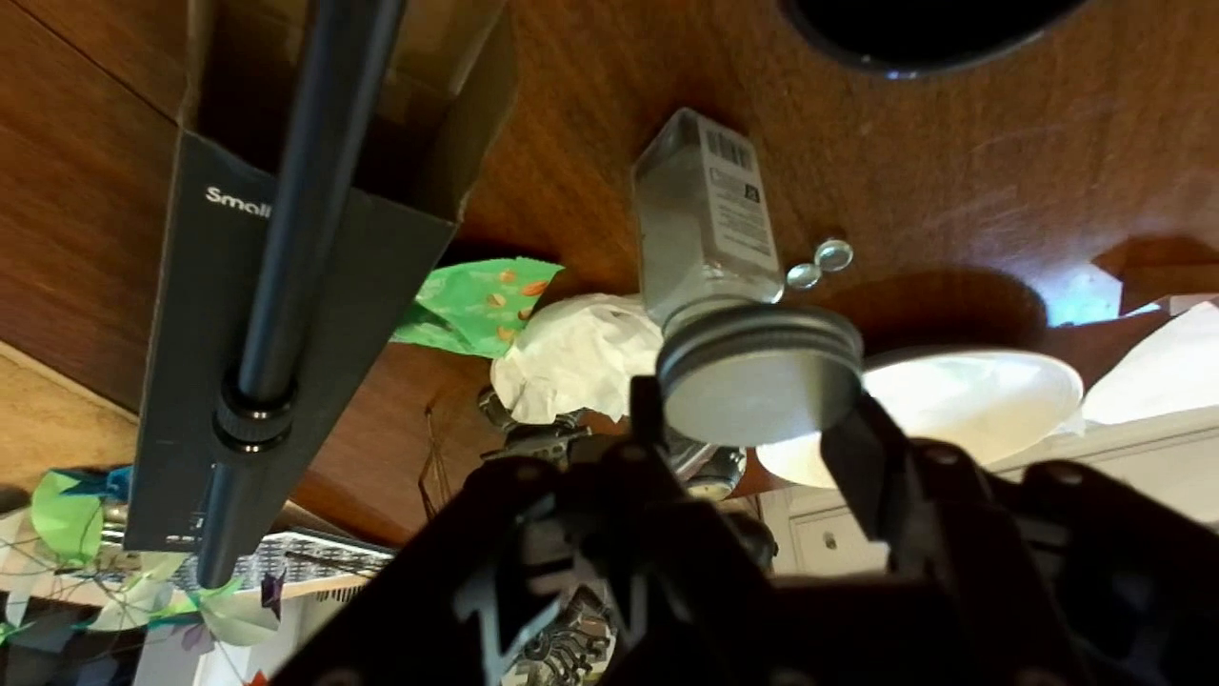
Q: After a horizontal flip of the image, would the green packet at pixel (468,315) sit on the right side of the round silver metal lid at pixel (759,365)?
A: yes
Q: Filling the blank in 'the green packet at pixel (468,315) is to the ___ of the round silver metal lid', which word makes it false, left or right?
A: right
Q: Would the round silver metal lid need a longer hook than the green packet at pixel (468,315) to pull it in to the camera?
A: no
